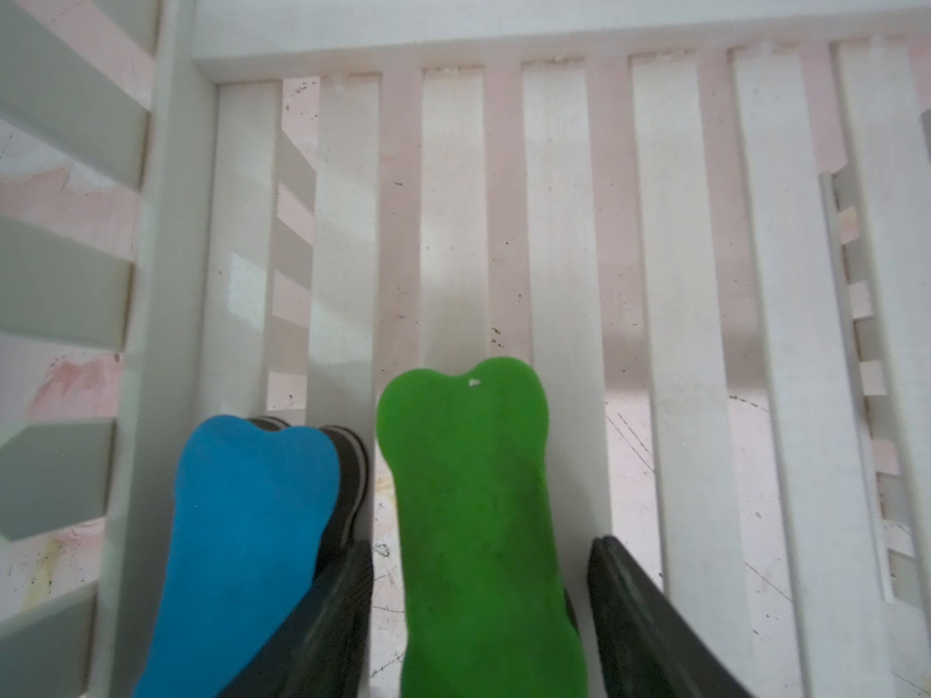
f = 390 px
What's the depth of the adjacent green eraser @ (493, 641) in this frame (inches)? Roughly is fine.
3 inches.
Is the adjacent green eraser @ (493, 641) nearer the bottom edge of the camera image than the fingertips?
Yes.
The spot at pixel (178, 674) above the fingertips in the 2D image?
No.
